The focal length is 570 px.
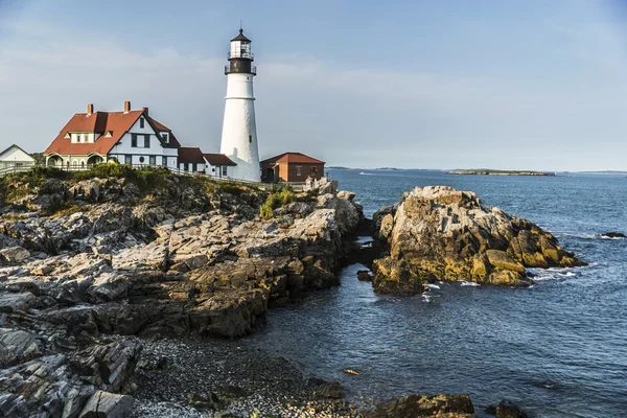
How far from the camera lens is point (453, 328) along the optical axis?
29953 mm

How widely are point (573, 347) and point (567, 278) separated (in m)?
14.5

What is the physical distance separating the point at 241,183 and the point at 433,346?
3123 cm

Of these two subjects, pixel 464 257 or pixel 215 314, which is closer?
pixel 215 314

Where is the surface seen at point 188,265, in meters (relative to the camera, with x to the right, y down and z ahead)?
(-7.65, 3.49, 34.88)

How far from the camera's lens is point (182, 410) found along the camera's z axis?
19.5 m

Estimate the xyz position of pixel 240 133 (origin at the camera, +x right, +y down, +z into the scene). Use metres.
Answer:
(-7.51, -7.83, 58.81)

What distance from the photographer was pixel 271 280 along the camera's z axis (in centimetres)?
3366

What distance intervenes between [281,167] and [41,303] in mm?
39479

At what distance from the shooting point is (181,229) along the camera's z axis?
41.2 metres

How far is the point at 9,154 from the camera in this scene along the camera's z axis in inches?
2008

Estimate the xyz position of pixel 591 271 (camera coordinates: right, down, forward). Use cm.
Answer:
(2130, 476, 4353)

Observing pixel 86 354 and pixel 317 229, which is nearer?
pixel 86 354

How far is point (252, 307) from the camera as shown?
29344 millimetres

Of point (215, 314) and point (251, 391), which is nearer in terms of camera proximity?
point (251, 391)

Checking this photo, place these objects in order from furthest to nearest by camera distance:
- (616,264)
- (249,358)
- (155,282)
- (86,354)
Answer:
(616,264) → (155,282) → (249,358) → (86,354)

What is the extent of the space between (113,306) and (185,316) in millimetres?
3489

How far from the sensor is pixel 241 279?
109 feet

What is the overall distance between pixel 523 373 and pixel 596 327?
8865 millimetres

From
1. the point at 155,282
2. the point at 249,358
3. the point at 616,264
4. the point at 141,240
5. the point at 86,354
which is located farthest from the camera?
the point at 616,264

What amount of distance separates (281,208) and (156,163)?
13.9m

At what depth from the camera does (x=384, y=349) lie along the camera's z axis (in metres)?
26.8

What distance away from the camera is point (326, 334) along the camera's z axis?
2870cm
